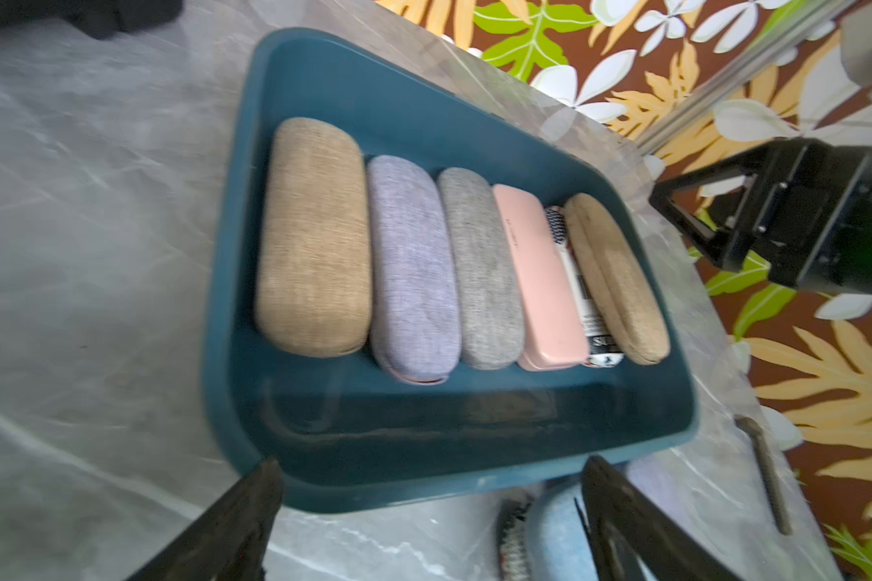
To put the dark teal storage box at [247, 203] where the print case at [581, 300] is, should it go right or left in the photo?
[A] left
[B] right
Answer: B
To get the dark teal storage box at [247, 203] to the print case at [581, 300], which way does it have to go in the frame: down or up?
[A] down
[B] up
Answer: A
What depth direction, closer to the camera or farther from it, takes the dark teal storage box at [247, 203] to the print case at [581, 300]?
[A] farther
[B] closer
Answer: A
